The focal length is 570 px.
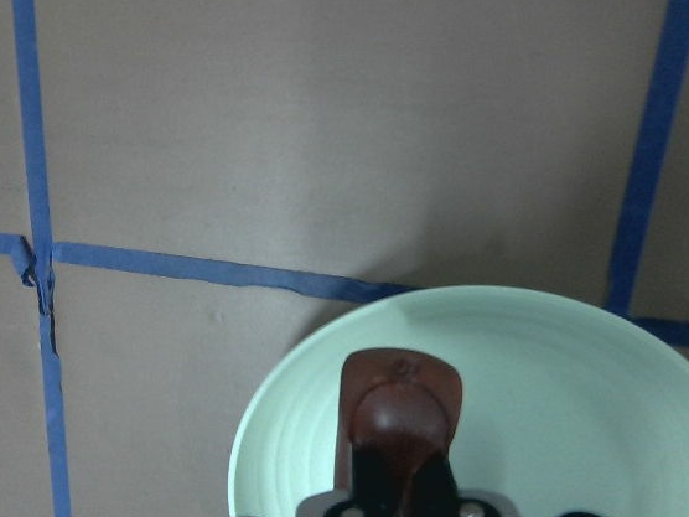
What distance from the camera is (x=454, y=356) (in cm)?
22.0

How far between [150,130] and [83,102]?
3.0 centimetres

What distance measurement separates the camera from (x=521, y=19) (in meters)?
0.19

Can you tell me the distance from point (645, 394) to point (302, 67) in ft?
0.56

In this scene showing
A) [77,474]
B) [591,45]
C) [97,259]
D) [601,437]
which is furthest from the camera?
[77,474]

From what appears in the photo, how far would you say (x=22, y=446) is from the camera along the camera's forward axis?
0.936 ft

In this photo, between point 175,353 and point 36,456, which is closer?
point 175,353

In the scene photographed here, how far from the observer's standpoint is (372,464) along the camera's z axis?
13.7 centimetres

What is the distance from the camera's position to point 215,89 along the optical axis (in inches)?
8.64

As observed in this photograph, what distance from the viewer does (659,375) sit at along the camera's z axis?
193 millimetres

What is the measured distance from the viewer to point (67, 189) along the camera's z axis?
0.24m

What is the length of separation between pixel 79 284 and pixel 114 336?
0.090 ft

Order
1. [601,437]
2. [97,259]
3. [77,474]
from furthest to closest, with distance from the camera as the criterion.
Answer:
1. [77,474]
2. [97,259]
3. [601,437]

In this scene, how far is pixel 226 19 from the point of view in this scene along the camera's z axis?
21.2 centimetres

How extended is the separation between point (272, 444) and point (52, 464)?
0.13 meters

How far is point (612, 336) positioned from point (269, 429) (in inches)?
5.30

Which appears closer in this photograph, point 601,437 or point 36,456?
point 601,437

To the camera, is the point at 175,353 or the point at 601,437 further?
the point at 175,353

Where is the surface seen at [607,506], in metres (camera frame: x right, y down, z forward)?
(0.104, 0.098, 0.225)

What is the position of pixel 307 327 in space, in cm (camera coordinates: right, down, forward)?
(-1.5, 2.9, 23.7)

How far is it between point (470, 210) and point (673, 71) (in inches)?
3.10

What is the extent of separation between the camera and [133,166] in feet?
0.77

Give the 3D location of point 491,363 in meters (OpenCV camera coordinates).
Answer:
(0.056, 0.040, 0.219)
